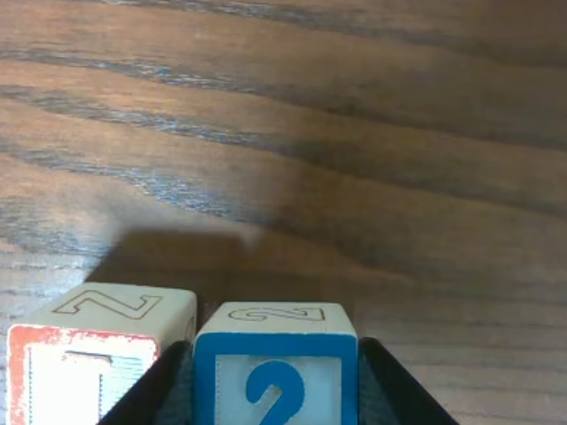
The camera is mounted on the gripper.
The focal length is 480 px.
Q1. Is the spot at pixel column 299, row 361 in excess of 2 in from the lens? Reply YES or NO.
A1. YES.

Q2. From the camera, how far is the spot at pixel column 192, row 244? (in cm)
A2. 11.5

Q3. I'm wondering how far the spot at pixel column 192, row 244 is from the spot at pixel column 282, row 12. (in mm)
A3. 58

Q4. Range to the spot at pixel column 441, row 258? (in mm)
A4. 112

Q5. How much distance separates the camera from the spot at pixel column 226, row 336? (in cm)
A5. 8.3

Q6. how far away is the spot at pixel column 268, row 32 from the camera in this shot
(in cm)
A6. 10.8

